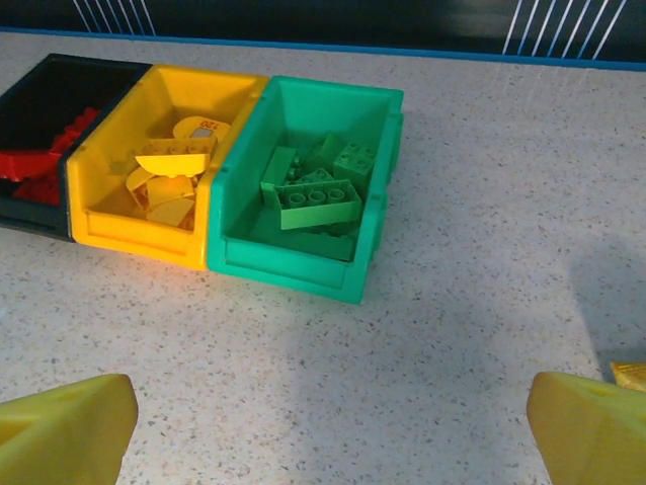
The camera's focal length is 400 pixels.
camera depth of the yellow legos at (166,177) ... 0.352 metres.
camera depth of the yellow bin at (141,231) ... 0.309 metres.
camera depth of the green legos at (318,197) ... 0.319 metres.
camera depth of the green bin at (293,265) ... 0.288 metres.
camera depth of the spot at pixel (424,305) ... 0.309 metres.
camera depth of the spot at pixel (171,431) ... 0.265 metres.
